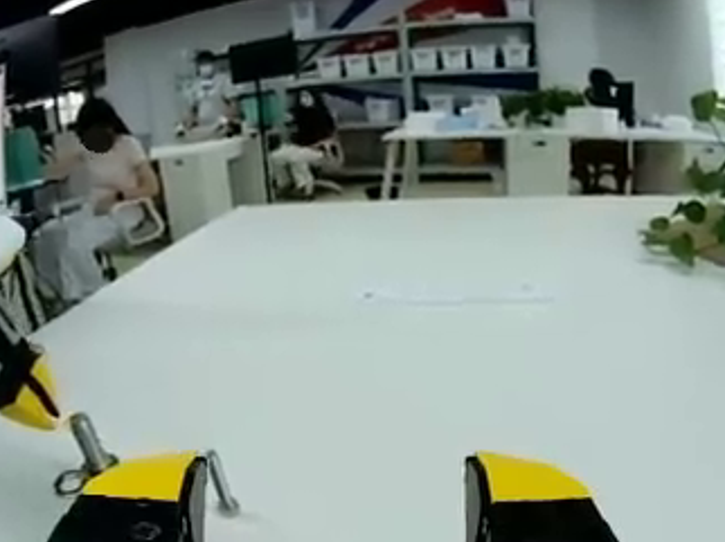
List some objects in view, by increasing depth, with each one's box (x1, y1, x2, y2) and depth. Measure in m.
1. white desk: [381, 126, 725, 200]; 2.849 m
2. green potted plant: [502, 88, 583, 126]; 3.170 m
3. white desk: [151, 135, 268, 238]; 3.763 m
4. computer monitor: [227, 36, 297, 85]; 4.102 m
5. white storage bin: [502, 40, 531, 70]; 4.857 m
6. white storage bin: [441, 45, 468, 72]; 5.139 m
7. white storage bin: [410, 47, 439, 72]; 5.253 m
8. white storage bin: [290, 0, 317, 38]; 5.511 m
9. white storage bin: [365, 97, 401, 124]; 5.606 m

